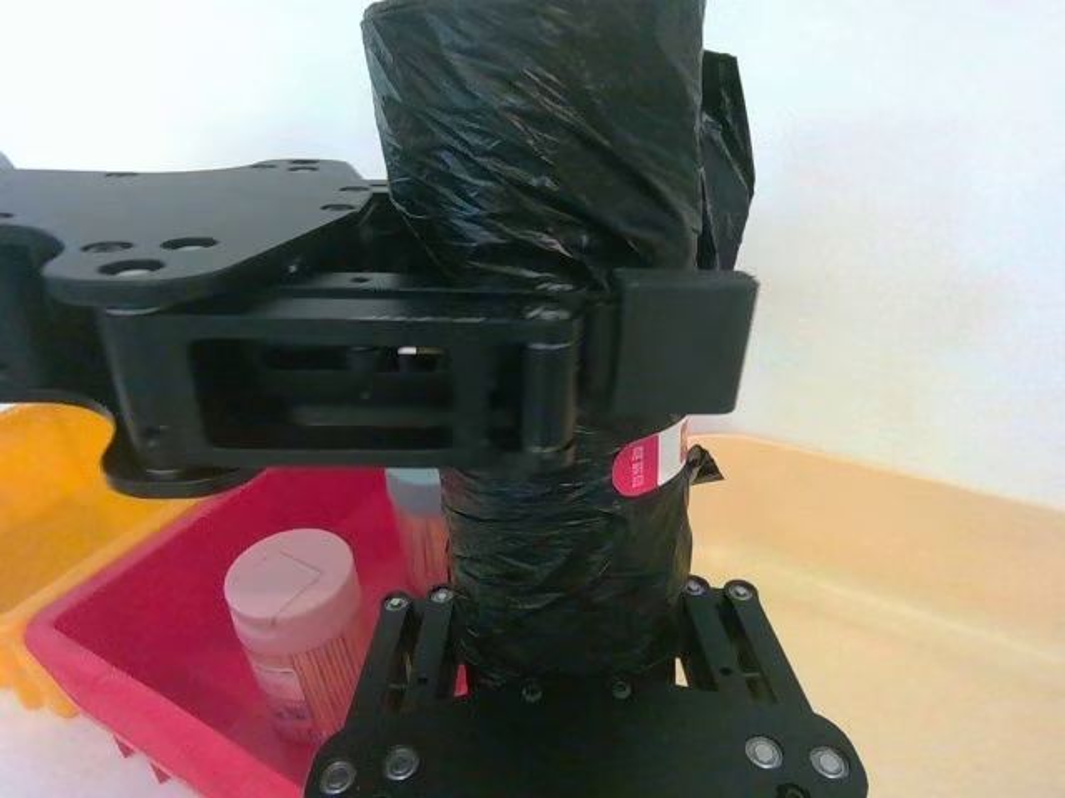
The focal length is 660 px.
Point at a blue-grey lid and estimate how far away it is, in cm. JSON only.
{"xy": [411, 486], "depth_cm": 30.8}
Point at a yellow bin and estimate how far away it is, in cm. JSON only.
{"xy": [69, 524], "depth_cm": 39.9}
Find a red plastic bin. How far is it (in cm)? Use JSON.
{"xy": [142, 647], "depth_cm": 28.8}
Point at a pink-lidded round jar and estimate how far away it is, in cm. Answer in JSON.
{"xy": [293, 594], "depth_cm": 24.7}
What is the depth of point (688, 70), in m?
0.090
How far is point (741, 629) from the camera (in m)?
0.137
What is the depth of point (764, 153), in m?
0.289
